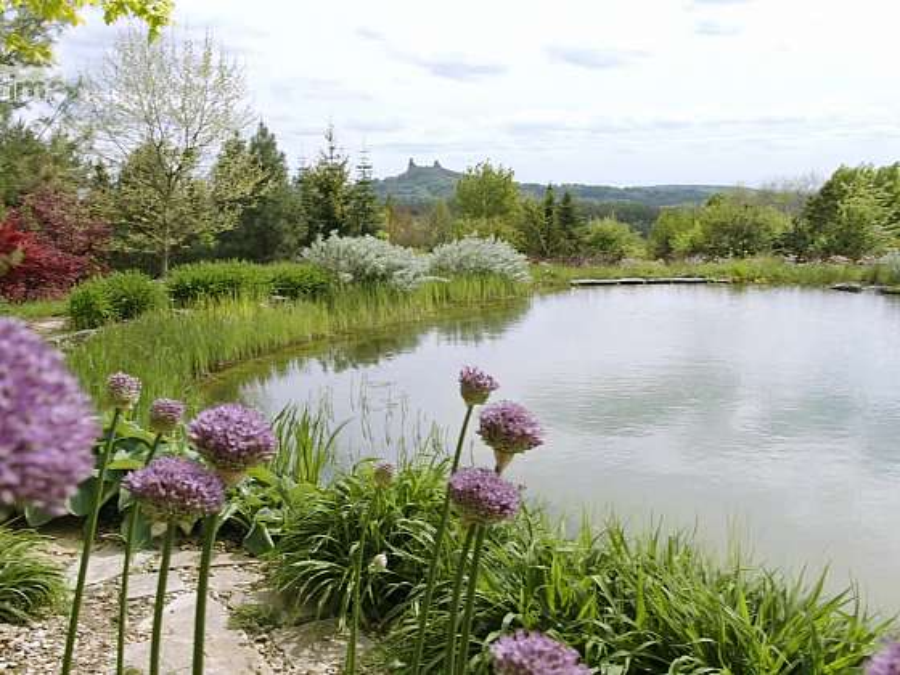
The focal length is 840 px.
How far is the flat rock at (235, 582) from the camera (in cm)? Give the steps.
Edge pixels: (209, 579), (260, 576)
Physical size ≈ 17.3 cm
Size in pixels = √((260 - 209)² + (579 - 576)²) = 51 px
Depth = focal length × physical size / size in pixels = 840 × 17.3 / 51 = 284.9 cm
